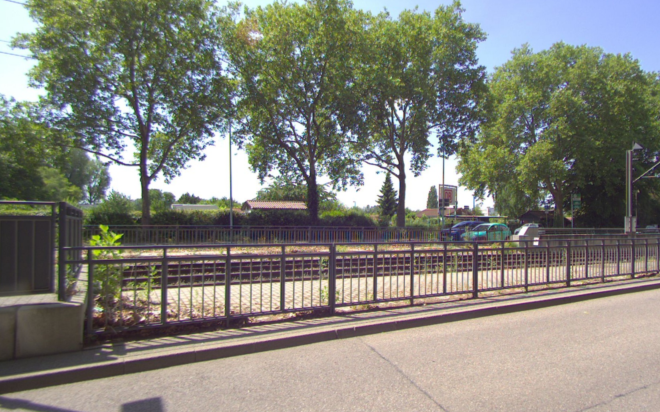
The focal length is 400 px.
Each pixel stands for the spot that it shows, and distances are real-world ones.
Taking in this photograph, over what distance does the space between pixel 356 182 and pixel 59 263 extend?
37.7 metres

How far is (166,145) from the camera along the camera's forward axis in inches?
1089

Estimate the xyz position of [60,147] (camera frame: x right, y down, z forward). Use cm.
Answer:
(-1587, -329, 2396)

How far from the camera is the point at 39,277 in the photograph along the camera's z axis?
3.89m

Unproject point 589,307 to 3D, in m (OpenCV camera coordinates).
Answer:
(4.44, 1.67, 6.56)

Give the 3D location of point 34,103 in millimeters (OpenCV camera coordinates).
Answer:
(-16212, -5418, 22456)

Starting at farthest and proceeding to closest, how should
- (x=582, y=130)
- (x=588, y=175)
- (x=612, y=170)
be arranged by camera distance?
(x=588, y=175) → (x=612, y=170) → (x=582, y=130)

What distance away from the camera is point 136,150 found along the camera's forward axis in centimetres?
2948

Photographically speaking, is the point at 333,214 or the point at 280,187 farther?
the point at 280,187

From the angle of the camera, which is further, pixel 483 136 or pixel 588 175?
pixel 588 175

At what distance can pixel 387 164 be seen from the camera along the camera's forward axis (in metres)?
40.9

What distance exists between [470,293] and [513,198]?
172 feet

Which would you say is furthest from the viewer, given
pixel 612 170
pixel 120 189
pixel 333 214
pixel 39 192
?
pixel 120 189

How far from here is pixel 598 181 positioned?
49.1 m

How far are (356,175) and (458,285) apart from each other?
1364 inches

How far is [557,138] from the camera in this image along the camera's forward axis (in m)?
49.2

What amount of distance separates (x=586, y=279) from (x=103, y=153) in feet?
89.5

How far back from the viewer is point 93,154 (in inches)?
1103

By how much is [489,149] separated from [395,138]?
10.9 meters

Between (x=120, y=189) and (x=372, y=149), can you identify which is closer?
(x=372, y=149)

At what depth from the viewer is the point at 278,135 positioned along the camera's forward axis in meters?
30.9

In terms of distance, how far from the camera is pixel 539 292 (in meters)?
7.22

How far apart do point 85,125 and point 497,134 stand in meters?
44.8
